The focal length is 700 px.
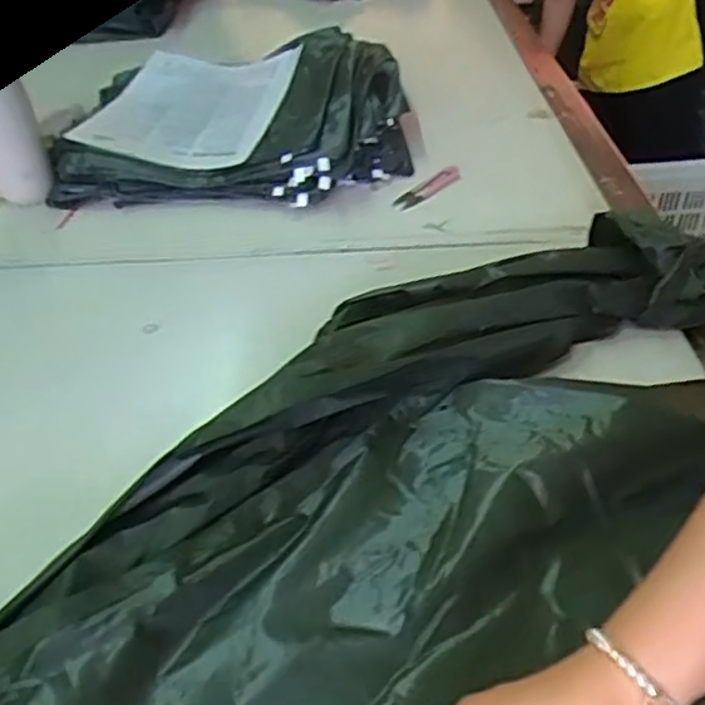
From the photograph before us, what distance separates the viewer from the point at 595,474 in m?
0.44

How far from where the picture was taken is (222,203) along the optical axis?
2.562 feet

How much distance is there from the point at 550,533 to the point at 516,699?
140 millimetres

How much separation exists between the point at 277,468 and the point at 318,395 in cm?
5.6

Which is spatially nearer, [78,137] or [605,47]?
[78,137]

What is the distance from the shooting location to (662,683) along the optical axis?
0.921 feet

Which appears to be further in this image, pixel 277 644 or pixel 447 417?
pixel 447 417

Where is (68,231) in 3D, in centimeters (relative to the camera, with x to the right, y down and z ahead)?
(-32.1, -13.7, 79.3)

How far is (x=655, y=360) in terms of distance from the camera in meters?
0.59

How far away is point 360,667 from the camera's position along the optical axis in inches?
15.14

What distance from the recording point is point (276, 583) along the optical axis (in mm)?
413

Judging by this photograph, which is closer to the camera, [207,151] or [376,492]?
[376,492]

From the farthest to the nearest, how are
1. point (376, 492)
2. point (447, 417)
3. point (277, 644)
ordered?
point (447, 417), point (376, 492), point (277, 644)

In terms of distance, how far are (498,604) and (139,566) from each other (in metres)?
0.21

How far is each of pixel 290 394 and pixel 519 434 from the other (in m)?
0.16

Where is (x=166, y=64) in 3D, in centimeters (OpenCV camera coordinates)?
(-26.1, -40.3, 98.1)

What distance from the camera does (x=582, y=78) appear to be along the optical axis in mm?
1918

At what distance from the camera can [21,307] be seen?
2.267 feet

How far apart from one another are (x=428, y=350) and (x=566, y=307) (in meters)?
0.13

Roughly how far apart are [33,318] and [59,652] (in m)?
0.41

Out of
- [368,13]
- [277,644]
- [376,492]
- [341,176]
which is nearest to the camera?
[277,644]

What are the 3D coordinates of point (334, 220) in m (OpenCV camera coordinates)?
(-0.019, -0.138, 0.731)

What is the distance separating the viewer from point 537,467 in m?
0.44
